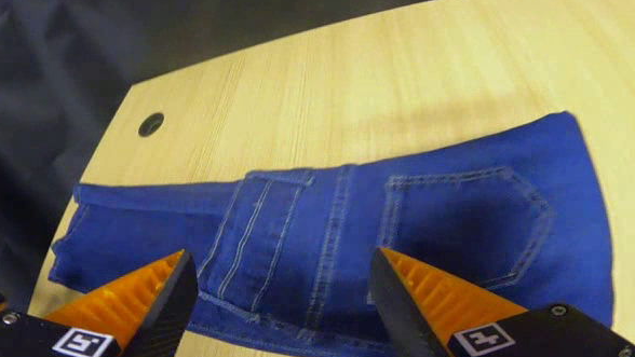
1. Out of pixel (478,320) and pixel (83,60), which is closer in?
Pixel (478,320).
2. Quick one: pixel (108,41) or pixel (53,184), which is farther out from the camera?
Pixel (53,184).
3. Is it the case that pixel (26,173) lies farther from the camera than pixel (346,347)? Yes or no?
Yes.
4. Compute the depth of pixel (250,143) in camera coordinates. Answer in millimetres.
421 mm.
5. how far apart pixel (83,60) and pixel (53,184)
Answer in millimetres.
303 mm.
6. Measure pixel (346,347) to pixel (108,41), straight line. Answer in millimetres.
612 mm.
